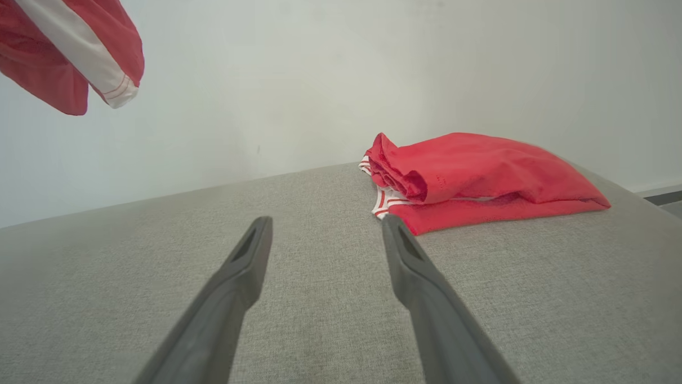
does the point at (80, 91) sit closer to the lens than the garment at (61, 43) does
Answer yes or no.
no
